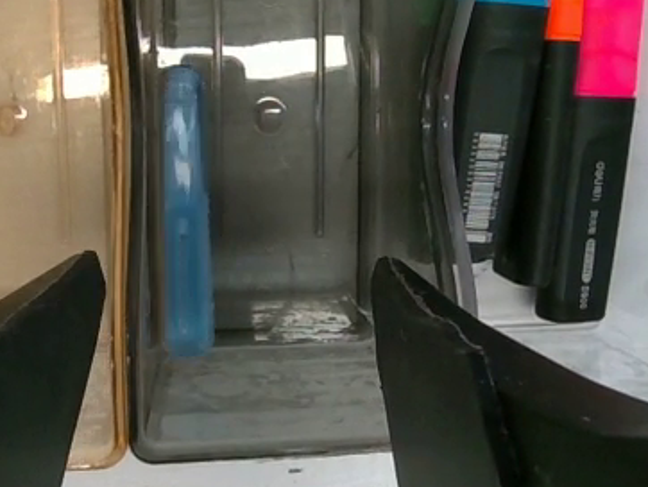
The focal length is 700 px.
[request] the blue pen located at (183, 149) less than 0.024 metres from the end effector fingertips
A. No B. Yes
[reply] A
